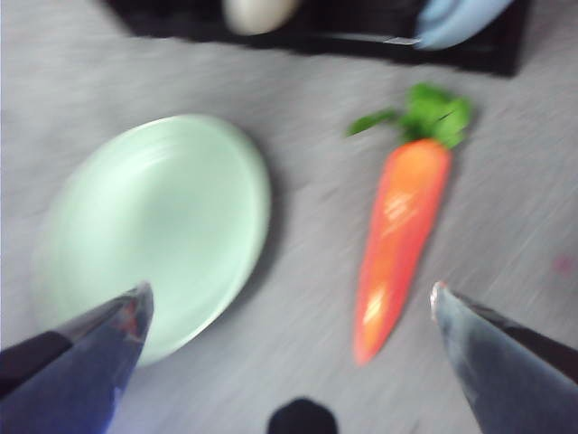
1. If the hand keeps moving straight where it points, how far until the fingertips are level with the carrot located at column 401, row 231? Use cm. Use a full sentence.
The remaining forward travel before the fingers are even with the carrot located at column 401, row 231 is 12.1 centimetres.
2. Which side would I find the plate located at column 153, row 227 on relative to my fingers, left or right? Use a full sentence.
To line up with the plate located at column 153, row 227, the gripper must shift left.
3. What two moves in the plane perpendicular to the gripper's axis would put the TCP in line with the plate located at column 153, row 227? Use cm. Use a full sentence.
It's 12.2 centimetres left and 6.4 centimetres down in the gripper's frame.
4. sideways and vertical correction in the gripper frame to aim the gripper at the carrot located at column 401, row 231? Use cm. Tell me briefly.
Move the gripper 6.7 centimetres right and 3.0 centimetres down.
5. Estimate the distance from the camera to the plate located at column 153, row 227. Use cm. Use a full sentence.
From the viewpoint of this photo, the plate located at column 153, row 227 is 35.0 centimetres away.
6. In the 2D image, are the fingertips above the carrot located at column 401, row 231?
No.
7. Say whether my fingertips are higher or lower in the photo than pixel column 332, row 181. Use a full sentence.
The fingertips are lower in the photo.
